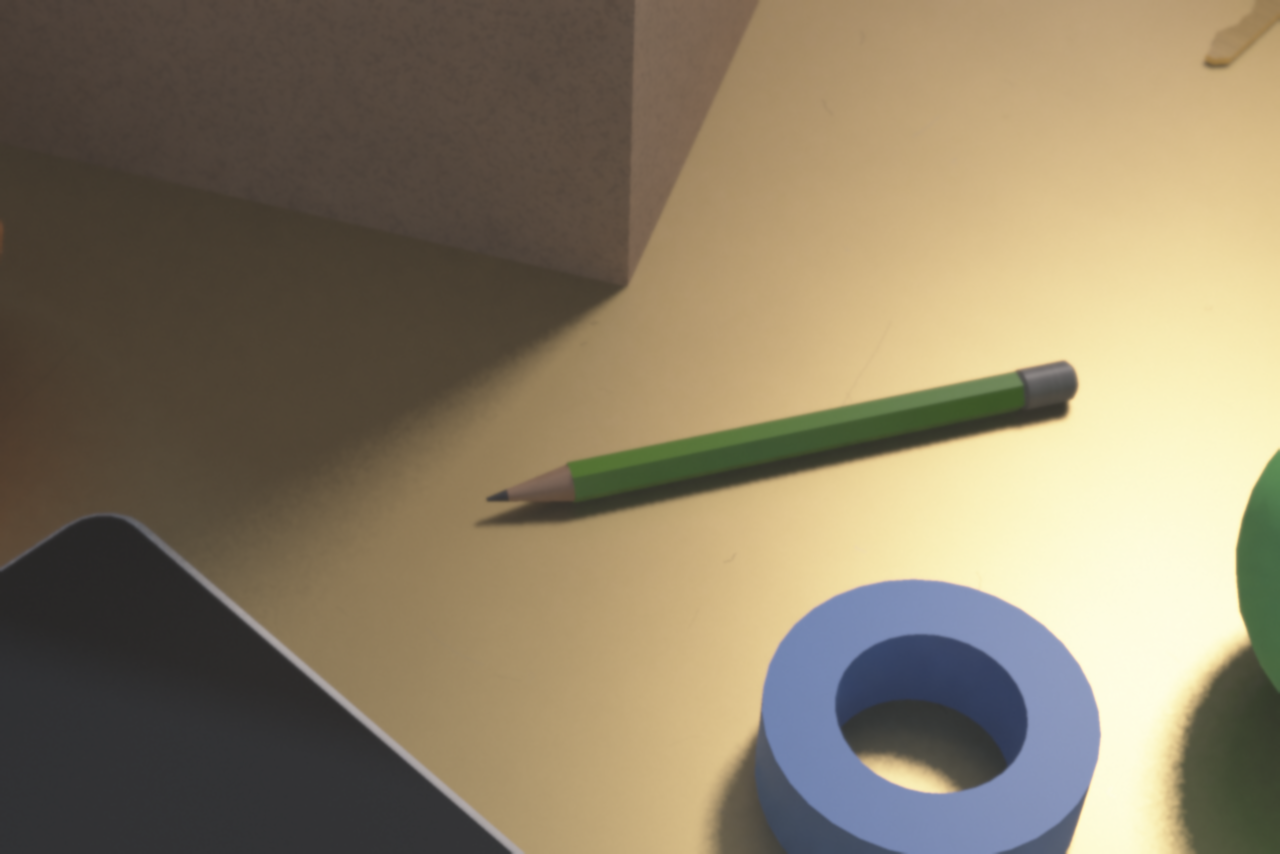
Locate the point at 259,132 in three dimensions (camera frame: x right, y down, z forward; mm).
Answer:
(-80, -62, 445)

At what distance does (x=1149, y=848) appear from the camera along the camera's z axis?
35.3 centimetres

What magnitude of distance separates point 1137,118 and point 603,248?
0.136 meters

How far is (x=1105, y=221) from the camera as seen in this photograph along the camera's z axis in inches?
18.19

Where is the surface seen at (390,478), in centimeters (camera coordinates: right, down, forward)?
(-4.8, 1.0, 40.6)

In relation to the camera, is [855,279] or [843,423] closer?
[843,423]

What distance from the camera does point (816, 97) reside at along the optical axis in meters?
0.489

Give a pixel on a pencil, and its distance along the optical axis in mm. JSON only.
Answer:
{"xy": [799, 435], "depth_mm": 407}

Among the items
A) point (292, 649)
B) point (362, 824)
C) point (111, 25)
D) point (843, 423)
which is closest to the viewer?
point (362, 824)

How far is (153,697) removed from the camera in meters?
0.360

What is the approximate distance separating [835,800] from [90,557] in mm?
143

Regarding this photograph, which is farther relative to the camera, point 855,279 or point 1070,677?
point 855,279

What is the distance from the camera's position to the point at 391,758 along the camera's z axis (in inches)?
13.88

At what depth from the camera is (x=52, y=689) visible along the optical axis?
361 mm

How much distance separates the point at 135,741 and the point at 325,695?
0.032 m

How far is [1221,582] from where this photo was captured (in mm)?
393

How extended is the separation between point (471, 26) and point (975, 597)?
0.147 m

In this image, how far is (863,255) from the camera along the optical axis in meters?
0.453
